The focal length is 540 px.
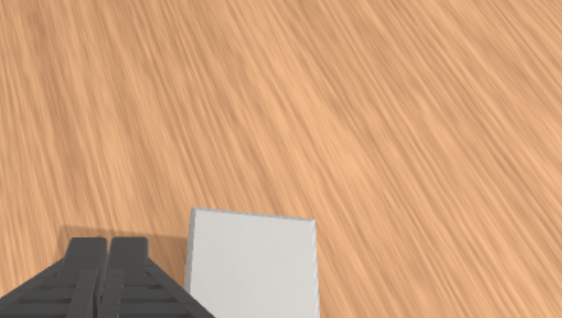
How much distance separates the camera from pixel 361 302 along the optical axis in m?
0.175

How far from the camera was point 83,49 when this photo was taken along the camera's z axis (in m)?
0.192

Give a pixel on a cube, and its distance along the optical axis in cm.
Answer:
(253, 267), 14.0 cm

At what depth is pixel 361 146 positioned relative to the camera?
197 mm

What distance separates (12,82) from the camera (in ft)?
0.593

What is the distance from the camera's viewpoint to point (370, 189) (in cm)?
19.1

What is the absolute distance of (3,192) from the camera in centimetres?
16.5

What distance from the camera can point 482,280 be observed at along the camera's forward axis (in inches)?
7.30

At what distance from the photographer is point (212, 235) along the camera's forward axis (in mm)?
141
